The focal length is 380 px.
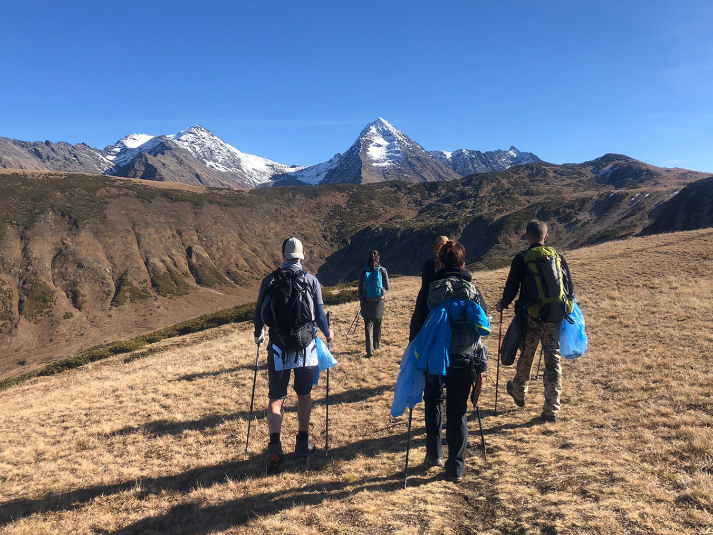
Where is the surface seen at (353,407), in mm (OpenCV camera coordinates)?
(-58, 3338, 9086)

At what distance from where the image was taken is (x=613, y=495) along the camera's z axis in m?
4.58

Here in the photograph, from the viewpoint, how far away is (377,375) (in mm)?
11182

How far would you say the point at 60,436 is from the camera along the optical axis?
9.43 metres

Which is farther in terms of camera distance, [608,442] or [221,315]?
[221,315]

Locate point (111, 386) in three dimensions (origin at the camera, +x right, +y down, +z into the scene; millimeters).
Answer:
(-8550, 4189, 13653)

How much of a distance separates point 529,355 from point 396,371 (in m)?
4.93

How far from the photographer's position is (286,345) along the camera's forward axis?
237 inches

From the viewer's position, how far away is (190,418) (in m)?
9.47

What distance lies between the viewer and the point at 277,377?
6117 millimetres

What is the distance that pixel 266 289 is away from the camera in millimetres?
6071

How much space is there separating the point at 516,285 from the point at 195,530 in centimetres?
629

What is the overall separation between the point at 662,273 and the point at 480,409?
62.6ft

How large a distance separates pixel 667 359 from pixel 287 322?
9.41 metres

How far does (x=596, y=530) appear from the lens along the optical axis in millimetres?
4017

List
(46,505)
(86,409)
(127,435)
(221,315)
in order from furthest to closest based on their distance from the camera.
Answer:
(221,315) → (86,409) → (127,435) → (46,505)

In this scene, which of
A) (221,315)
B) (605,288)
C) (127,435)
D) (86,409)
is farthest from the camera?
(221,315)

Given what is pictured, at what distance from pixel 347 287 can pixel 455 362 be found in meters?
31.0

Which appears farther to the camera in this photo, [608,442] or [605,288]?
[605,288]

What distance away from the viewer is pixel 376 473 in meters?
5.95

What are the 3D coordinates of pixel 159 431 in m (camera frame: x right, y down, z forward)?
(-4.48, 3.76, 8.85)

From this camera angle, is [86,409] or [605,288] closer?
[86,409]

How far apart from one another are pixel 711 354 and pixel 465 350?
7944 mm
